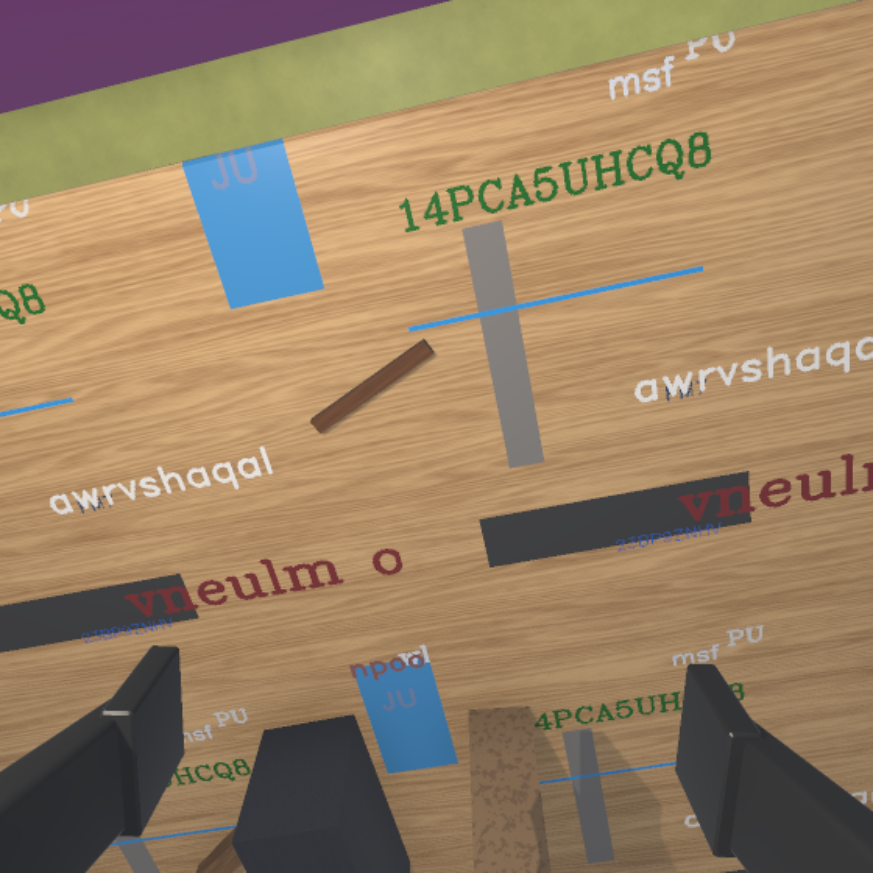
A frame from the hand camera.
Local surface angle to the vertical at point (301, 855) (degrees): 90
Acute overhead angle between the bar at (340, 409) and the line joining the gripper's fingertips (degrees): 38
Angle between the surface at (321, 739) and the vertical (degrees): 0
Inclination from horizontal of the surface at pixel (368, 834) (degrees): 90
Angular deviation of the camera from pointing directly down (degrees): 25
